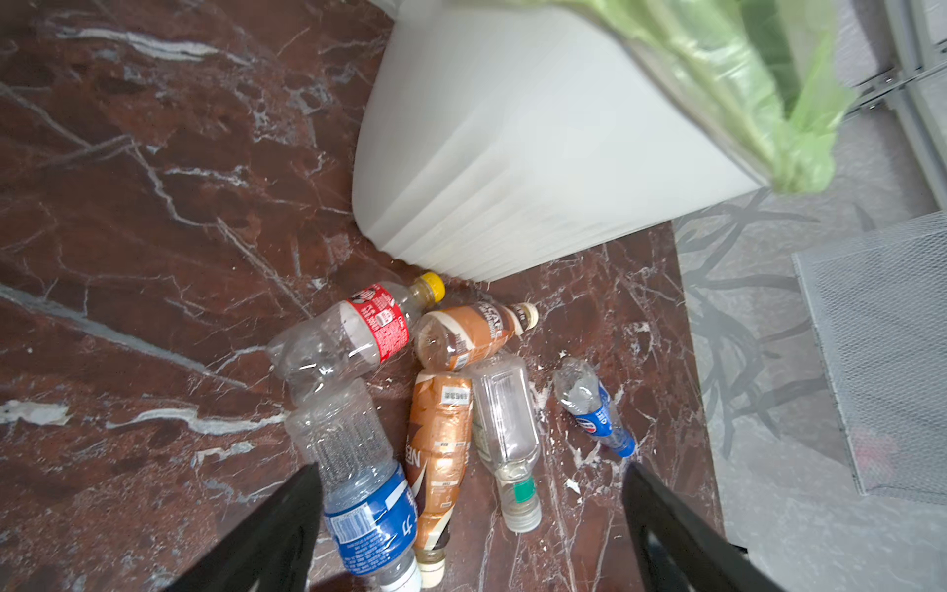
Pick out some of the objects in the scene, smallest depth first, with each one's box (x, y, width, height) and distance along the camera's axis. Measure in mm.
- green plastic bag: [506, 0, 350, 193]; 116 mm
- white trash bin: [353, 0, 411, 281]; 173 mm
- clear plastic bottle: [285, 379, 136, 213]; 235 mm
- clear plastic bottle: [266, 272, 179, 134]; 260 mm
- clear plastic bottle: [415, 301, 124, 70]; 301 mm
- clear plastic bottle: [462, 351, 80, 182]; 322 mm
- clear plastic bottle: [553, 357, 83, 100]; 409 mm

